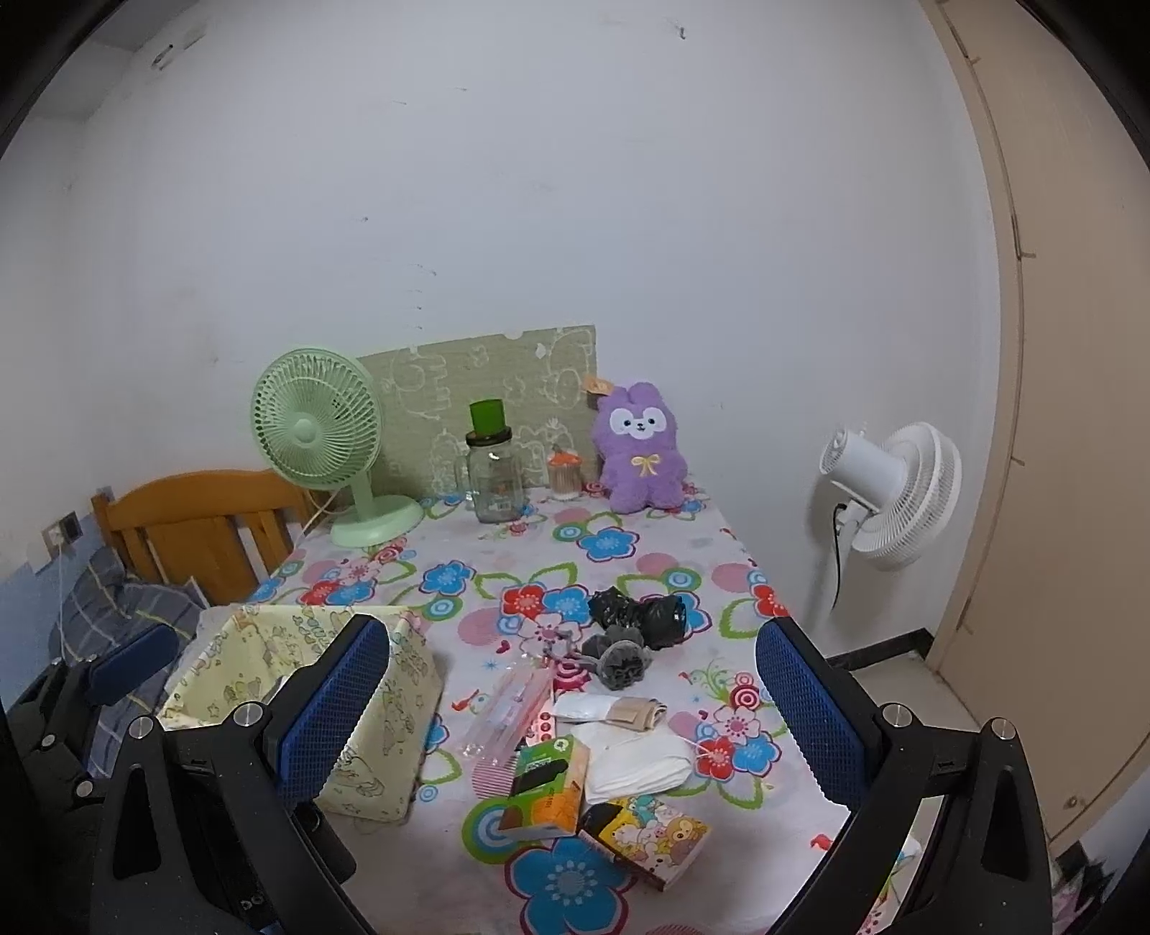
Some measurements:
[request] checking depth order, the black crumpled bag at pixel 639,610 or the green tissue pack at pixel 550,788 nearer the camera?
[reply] The green tissue pack.
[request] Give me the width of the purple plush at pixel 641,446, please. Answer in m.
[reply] 0.131 metres.
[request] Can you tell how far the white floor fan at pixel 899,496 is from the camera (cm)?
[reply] 62.6 centimetres.
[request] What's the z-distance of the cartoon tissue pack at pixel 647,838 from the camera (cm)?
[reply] 20.7 centimetres.
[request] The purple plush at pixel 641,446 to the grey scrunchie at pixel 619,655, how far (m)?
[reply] 0.394 metres.
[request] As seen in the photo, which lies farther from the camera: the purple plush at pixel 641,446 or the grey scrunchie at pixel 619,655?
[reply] The purple plush.
